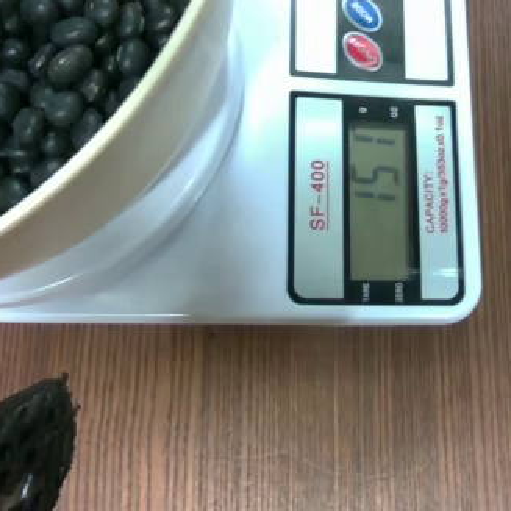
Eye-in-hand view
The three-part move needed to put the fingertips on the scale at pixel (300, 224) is 1 cm to the left, 1 cm up and 7 cm forward.
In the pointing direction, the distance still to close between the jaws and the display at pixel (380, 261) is 7 cm.
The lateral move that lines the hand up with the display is 2 cm to the right.
